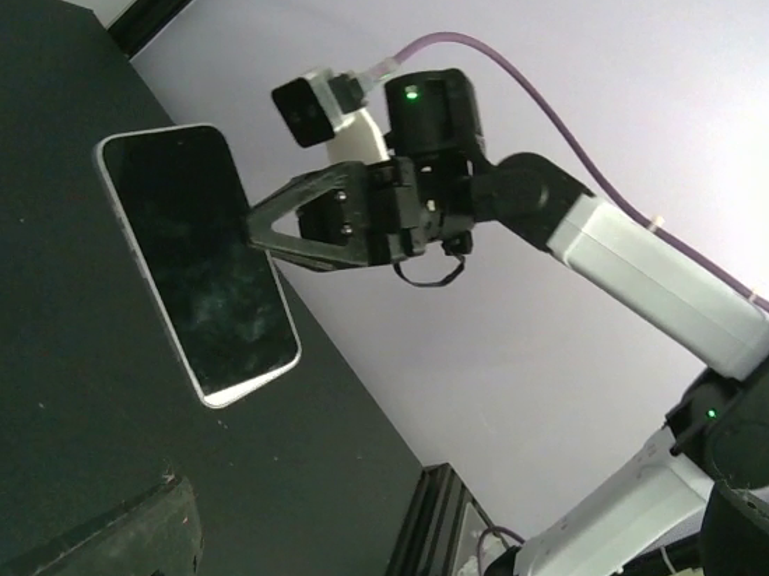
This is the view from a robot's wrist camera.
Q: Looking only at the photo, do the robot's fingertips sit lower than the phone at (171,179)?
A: Yes.
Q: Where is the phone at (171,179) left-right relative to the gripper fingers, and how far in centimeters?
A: 14.5 centimeters to the left.
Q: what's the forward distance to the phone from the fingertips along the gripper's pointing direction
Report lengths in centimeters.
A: 21.0 centimeters.
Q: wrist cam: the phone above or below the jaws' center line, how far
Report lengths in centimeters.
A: 1.9 centimeters up.
